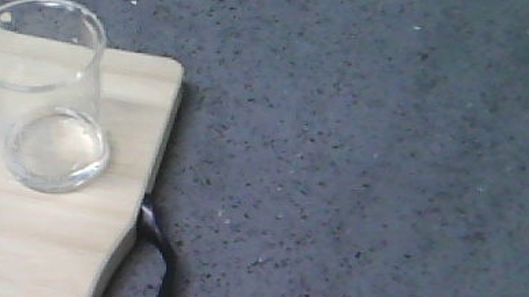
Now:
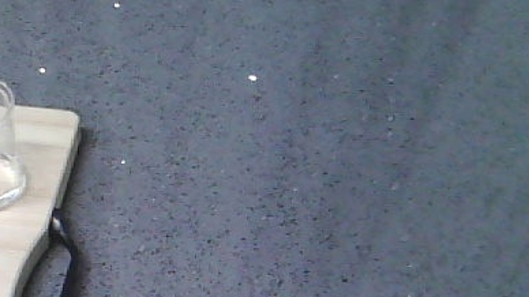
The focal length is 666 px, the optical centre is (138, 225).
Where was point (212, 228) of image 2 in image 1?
[361, 236]
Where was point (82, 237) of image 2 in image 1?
[180, 235]
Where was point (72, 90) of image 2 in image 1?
[173, 31]
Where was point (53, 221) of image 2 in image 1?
[144, 212]
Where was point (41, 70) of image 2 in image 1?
[133, 2]
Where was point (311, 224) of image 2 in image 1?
[508, 242]
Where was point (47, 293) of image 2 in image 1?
out of view
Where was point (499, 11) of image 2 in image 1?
out of view
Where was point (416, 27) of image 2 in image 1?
out of view
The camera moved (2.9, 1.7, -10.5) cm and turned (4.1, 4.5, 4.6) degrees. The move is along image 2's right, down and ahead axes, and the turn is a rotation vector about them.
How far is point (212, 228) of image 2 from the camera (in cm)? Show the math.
In image 1: (361, 236)
Lens distortion: small
With the camera's turn undone = (361, 236) rotated by (-4.1, -4.5, -4.6) degrees = (307, 267)
Disparity in x = 307 - 212 = 95 px
Pixels from centre = 307 - 138 = 169 px
Depth = (focal length * move right - pixels from centre * move ahead) / disparity = (666 * 2.9 - 169 * (-10.5)) / 95 = (1931.4 - (-1774.5)) / 95 = 3705.9 / 95 = 39.0 cm
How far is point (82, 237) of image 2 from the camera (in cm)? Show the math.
In image 1: (180, 235)
Lens distortion: small
With the camera's turn undone = (180, 235) rotated by (-4.1, -4.5, -4.6) degrees = (130, 281)
Disparity in x = 130 - 82 = 48 px
Pixels from centre = 130 - 138 = -8 px
Depth = (focal length * move right - pixels from centre * move ahead) / disparity = (666 * 2.9 - (-8) * (-10.5)) / 48 = (1931.4 - 84) / 48 = 1847.4 / 48 = 38.5 cm
